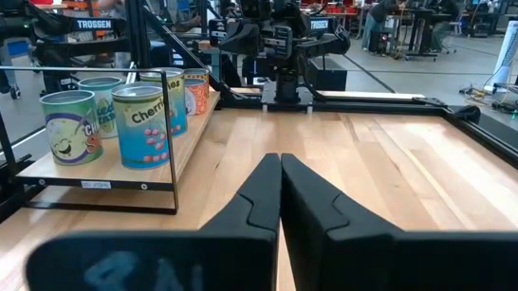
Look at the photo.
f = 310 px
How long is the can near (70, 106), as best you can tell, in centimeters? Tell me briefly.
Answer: Based on the photo, the length of the can near (70, 106) is estimated at 10.0 centimeters.
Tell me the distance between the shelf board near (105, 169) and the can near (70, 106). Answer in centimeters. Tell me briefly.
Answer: Straight-line distance, the shelf board near (105, 169) to the can near (70, 106): 9.0 centimeters.
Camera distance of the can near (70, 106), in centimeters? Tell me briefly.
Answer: The can near (70, 106) lies at roughly 38.0 centimeters from the camera.
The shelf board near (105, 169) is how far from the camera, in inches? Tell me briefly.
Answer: The camera is separated from the shelf board near (105, 169) by 15.6 inches.
